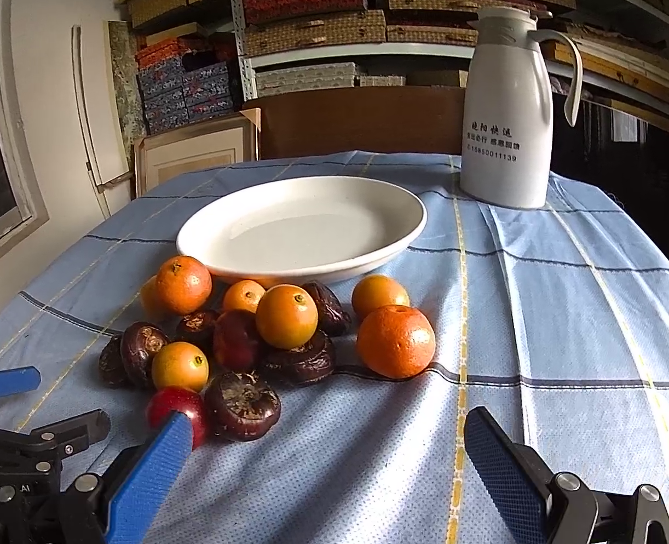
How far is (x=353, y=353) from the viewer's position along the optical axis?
0.713ft

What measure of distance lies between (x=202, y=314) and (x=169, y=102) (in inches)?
60.93

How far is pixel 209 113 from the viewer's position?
1.333 meters

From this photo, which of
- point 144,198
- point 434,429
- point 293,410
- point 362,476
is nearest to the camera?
point 362,476

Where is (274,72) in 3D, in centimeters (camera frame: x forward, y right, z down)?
(117.6, -23.6, -81.5)

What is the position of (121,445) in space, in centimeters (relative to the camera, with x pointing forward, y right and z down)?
(15.8, -13.3, 10.3)

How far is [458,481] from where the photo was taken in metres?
0.133

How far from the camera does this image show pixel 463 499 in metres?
0.124

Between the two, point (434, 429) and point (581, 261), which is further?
point (581, 261)

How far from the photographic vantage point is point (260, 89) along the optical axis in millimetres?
1220

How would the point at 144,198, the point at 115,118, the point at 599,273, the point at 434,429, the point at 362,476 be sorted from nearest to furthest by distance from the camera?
the point at 362,476
the point at 434,429
the point at 599,273
the point at 144,198
the point at 115,118

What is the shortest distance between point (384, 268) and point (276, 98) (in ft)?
3.816

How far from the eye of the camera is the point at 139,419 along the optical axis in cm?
17.6

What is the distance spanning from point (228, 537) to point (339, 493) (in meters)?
0.059

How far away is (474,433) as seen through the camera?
0.322ft

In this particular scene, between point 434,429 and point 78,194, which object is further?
point 78,194

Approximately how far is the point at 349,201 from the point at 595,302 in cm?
30.8

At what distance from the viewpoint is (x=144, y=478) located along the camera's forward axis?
2.64 inches

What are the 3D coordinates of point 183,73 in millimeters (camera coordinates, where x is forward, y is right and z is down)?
(1253, -679, -942)

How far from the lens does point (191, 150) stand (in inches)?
50.45

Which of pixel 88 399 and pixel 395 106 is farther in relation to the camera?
pixel 395 106

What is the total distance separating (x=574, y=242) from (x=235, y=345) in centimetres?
38.3

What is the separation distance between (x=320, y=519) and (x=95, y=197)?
1586 mm
